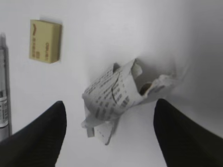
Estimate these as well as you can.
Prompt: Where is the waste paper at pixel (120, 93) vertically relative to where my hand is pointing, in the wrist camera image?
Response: Shift 2.2 cm up to line up.

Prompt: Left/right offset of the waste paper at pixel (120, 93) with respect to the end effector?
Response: Close to 0.6 cm to the right.

